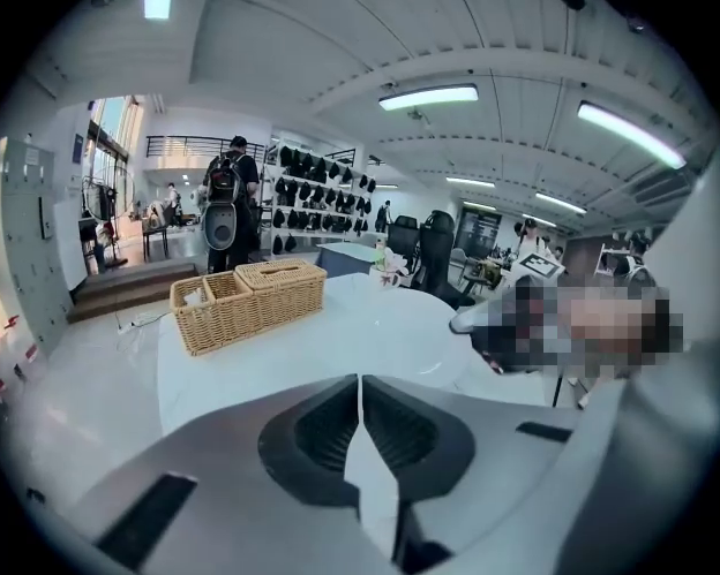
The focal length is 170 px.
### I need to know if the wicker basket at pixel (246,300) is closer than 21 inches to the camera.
yes

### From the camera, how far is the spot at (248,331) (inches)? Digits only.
11.3

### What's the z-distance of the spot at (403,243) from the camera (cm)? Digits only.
254.3

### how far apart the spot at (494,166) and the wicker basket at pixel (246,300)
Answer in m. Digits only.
4.847

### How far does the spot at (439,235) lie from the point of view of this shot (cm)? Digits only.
131.3

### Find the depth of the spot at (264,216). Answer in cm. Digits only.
242.7

